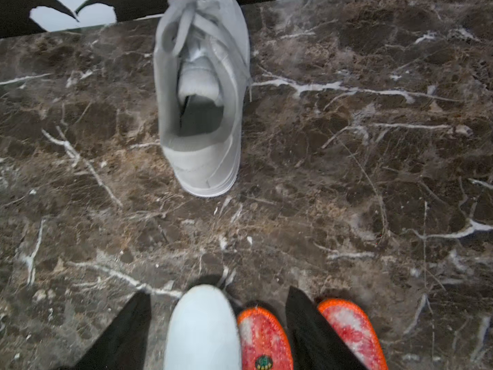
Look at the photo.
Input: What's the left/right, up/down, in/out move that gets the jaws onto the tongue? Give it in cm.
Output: left: 1.8; up: 6.1; forward: 17.7
